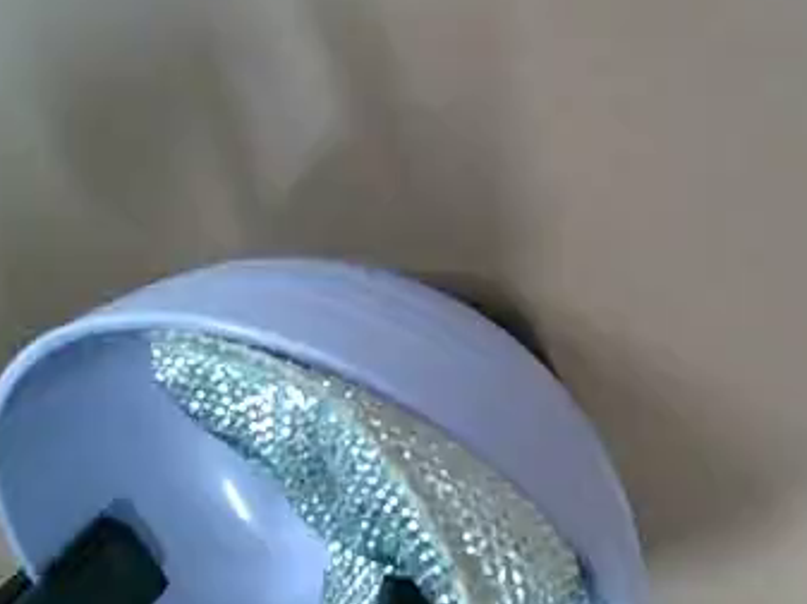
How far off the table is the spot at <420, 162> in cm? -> 0.0 cm
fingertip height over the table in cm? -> 5.1 cm
